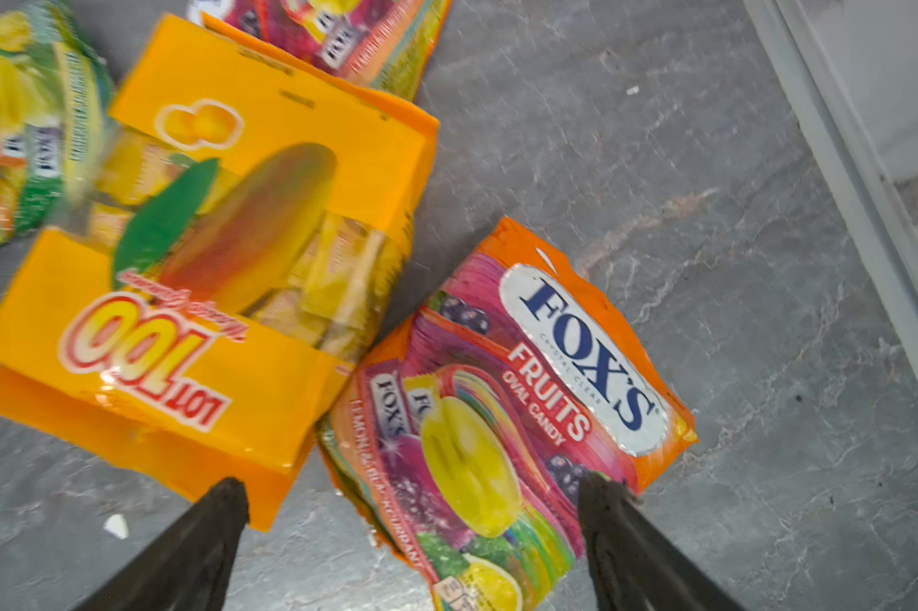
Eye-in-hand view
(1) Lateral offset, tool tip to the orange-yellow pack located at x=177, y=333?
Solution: 8.7 centimeters to the left
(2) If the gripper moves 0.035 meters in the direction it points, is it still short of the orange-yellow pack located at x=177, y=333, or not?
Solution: yes
